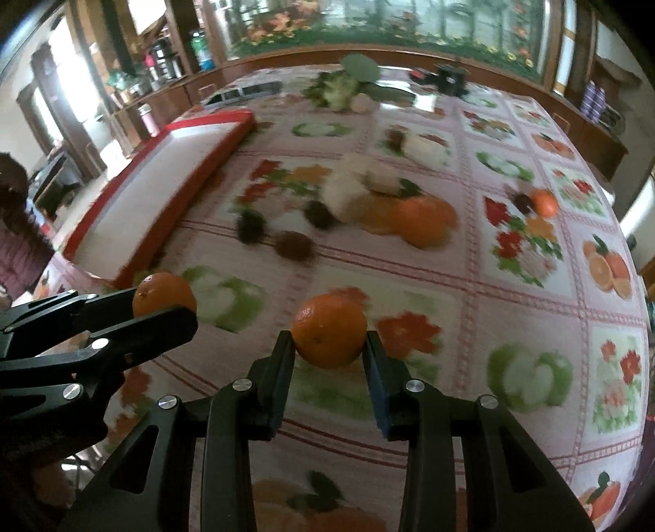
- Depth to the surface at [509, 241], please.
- About 0.17m
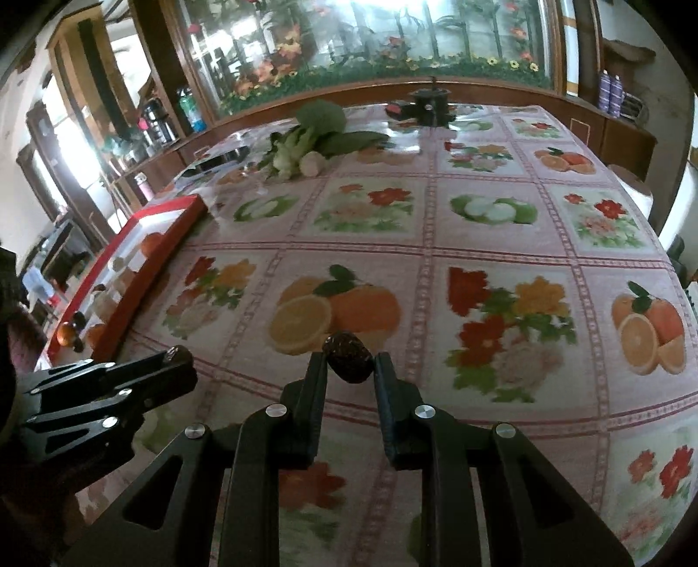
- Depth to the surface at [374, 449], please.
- About 0.12m
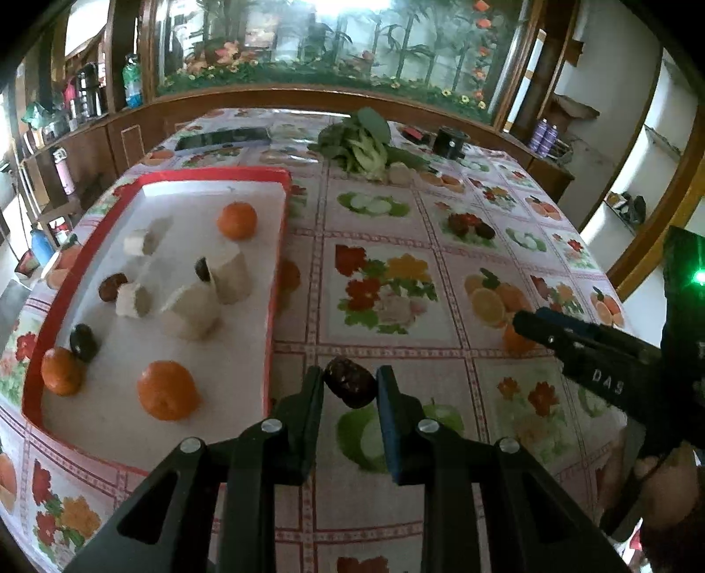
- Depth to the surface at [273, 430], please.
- About 0.07m
